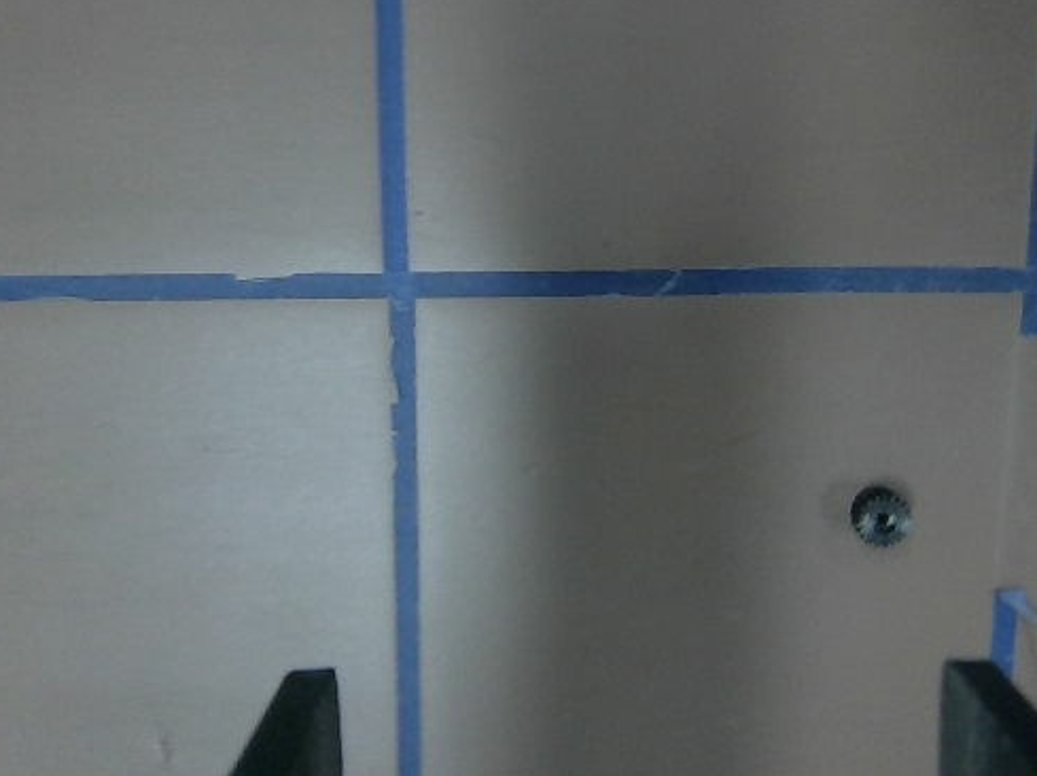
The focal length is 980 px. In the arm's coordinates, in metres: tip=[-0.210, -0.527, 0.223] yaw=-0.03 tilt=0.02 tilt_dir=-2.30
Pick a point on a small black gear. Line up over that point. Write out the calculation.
Small black gear: pixel (883, 518)
Spot straight below the gripper: (599, 404)
Gap right in the picture: about 0.110 m
Gap up in the picture: about -0.046 m
Picture right, in the arm's axes = (cos(yaw), sin(yaw)) = (cos(-0.03), sin(-0.03)) = (1.000, -0.030)
Picture up, in the arm's axes = (-sin(yaw), cos(yaw)) = (0.030, 1.000)
Move = gap right * picture right + gap up * picture up = 0.110 * (1.000, -0.030) + (-0.046) * (0.030, 1.000) = (0.109, -0.049) m
New position = tip + move = (-0.210, -0.527) + (0.109, -0.049) = (-0.101, -0.576) m
Distance to move = sqrt(0.109^2 + (-0.049)^2) = 0.120 m
Already lined up (within 0.02 m)? 0.120 >= 0.02, so no
